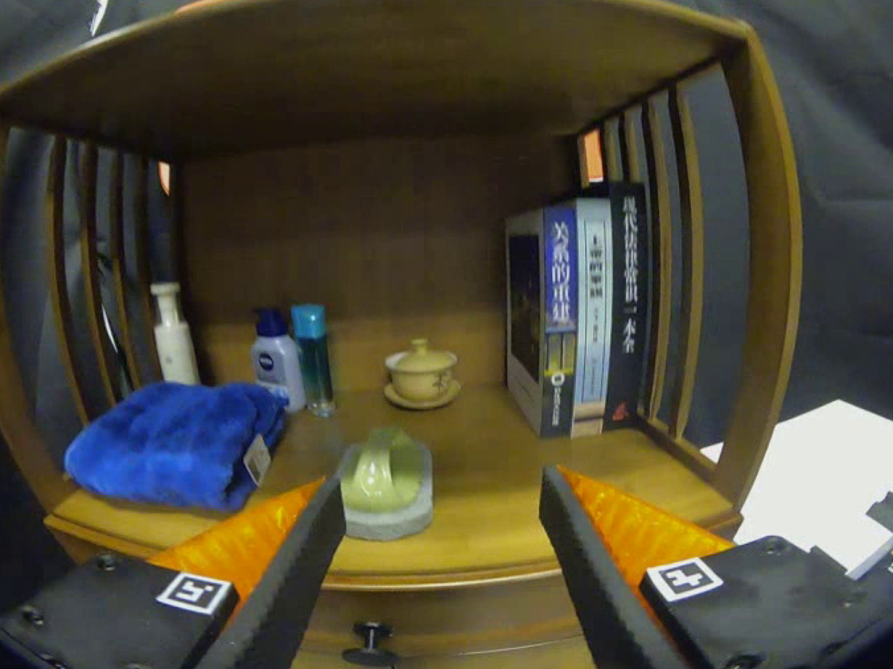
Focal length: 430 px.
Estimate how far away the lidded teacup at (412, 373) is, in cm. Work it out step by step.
True size ≈ 8.2 cm
Opposite edges: (387, 371), (456, 377)
Size in pixels = √((456 - 387)² + (377 - 371)²) = 69 px
Distance = focal length × true size / size in pixels = 430 × 8.2 / 69 = 51.1 cm
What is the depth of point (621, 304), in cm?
38.6
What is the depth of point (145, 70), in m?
0.22
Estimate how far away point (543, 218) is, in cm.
37.8
